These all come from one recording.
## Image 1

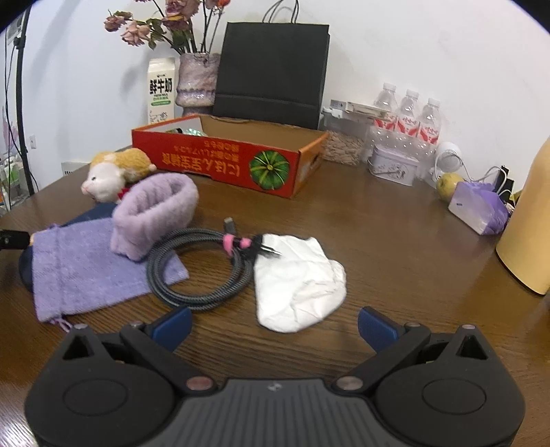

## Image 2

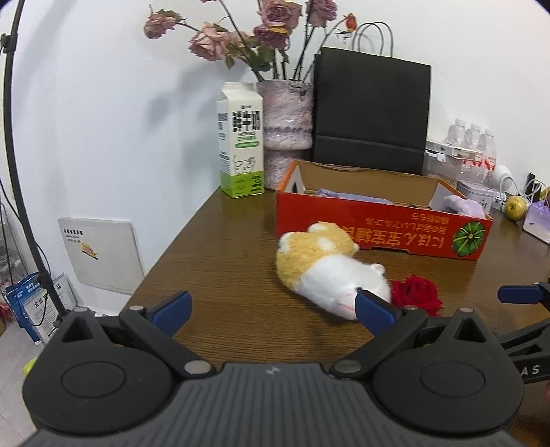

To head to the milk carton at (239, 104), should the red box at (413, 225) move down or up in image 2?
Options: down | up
up

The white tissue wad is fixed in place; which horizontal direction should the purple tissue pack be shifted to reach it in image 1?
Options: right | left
left

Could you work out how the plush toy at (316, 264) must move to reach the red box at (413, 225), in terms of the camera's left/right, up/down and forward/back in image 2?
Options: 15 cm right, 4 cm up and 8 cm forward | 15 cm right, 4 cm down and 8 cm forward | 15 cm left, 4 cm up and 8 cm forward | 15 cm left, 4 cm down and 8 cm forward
15 cm right, 4 cm up and 8 cm forward

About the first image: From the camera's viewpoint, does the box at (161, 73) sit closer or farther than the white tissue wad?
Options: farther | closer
farther

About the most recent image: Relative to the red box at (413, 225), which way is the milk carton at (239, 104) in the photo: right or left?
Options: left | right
left

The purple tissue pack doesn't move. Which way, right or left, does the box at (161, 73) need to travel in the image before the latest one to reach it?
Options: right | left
right

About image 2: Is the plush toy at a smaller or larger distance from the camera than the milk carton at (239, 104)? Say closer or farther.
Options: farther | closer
closer

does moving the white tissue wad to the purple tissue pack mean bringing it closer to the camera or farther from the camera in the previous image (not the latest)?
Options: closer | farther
farther

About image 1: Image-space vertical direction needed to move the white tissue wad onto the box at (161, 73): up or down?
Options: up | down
up

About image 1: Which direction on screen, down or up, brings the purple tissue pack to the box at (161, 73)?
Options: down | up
up

